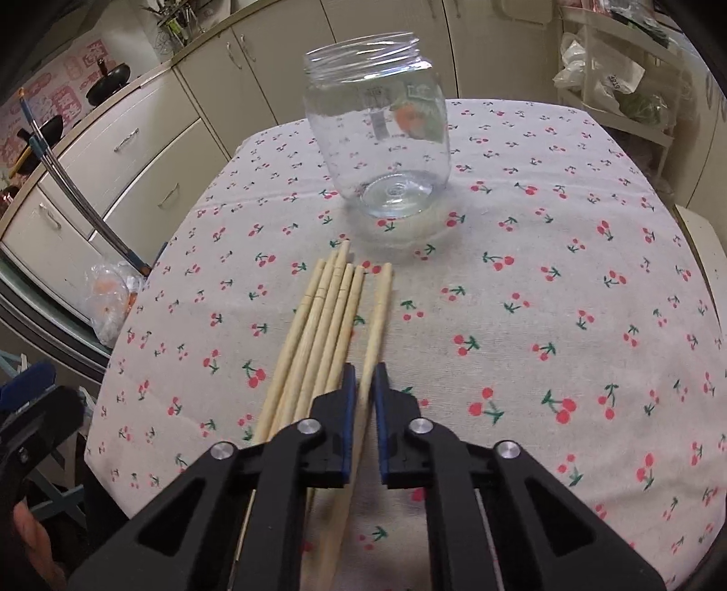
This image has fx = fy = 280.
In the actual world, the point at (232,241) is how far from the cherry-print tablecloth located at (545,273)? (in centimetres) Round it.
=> 23 cm.
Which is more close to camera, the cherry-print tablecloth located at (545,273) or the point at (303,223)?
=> The cherry-print tablecloth located at (545,273).
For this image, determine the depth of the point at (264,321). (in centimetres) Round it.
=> 16 cm.
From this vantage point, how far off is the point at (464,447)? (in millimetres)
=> 68 mm.
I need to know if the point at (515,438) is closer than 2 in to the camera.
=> No.
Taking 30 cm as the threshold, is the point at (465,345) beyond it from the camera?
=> No.
